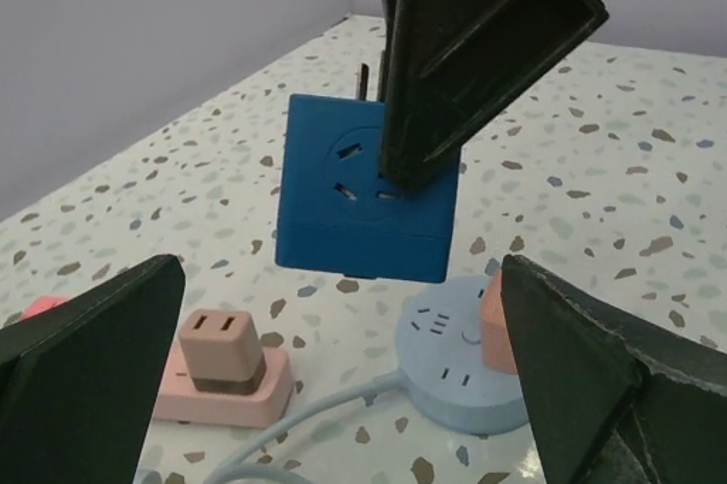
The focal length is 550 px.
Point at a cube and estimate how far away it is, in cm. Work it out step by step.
Location: (364, 186)
Opposite edges: (359, 276), (377, 103)
Apparent span = sqrt((377 - 359)**2 + (276 - 103)**2) = 174 px
Real span ~ 5.6 cm
Distance = focal length * real span / apparent span = 550 * 5.6 / 174 = 17.7 cm
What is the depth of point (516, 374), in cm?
31.5
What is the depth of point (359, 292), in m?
0.426
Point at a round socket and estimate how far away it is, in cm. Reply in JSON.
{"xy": [454, 348], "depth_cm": 33.6}
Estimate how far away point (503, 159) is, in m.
0.536
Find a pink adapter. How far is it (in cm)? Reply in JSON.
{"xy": [220, 353], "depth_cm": 31.3}
